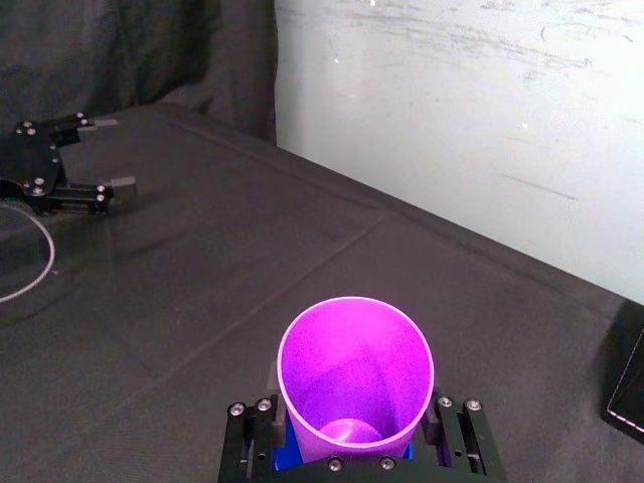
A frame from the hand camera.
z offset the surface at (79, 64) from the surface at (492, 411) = 0.391 meters
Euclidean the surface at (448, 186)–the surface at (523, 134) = 0.170 meters
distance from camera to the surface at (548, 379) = 0.303 meters
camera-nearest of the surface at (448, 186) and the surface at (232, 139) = the surface at (232, 139)
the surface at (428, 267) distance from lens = 0.406 meters
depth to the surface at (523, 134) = 0.622 meters
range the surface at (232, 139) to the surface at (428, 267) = 0.412 meters
